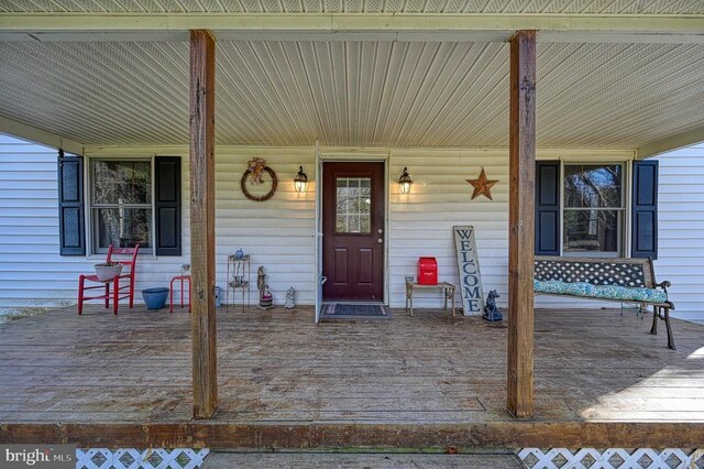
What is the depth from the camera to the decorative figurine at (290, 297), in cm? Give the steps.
Opposite edges: (290, 286), (290, 309)
Real span parallel to the image plane ≈ 32.7 cm
Span in pixels = 309 - 286 = 23 px
Focal length ≈ 320 px
Depth = focal length * real span / span in pixels = 320 * 32.7 / 23 = 455.0 cm
